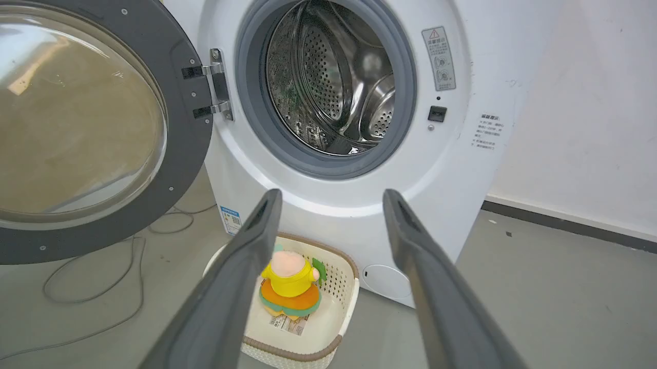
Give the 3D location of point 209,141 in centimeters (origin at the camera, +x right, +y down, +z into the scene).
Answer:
(-24.6, -8.7, 51.9)

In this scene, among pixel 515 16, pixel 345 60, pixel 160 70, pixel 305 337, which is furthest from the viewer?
pixel 345 60

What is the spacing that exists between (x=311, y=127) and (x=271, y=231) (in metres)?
0.766

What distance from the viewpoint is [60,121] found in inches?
12.49

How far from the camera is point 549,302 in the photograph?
62.9 cm

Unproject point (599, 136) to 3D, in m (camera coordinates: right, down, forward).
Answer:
(0.768, -0.131, 0.672)

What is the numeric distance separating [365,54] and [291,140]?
360 millimetres

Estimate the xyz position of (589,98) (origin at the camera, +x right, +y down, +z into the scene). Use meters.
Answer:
(0.705, -0.228, 0.642)

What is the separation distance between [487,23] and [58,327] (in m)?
1.023

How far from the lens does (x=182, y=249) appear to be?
0.781m

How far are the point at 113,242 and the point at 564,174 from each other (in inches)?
46.50

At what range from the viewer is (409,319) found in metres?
0.600

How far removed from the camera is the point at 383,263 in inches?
21.65

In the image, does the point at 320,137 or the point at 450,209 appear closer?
the point at 450,209

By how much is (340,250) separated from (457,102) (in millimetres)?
379

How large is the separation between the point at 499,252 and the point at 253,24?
88.9 centimetres

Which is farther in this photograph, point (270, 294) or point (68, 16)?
point (270, 294)

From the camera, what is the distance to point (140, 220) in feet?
1.553

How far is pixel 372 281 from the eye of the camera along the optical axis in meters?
0.599

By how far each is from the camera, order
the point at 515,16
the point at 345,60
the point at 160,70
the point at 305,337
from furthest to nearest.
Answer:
the point at 345,60
the point at 305,337
the point at 160,70
the point at 515,16

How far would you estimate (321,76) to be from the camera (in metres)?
0.815

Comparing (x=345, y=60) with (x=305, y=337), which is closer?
(x=305, y=337)

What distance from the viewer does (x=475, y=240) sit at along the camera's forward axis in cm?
81.0
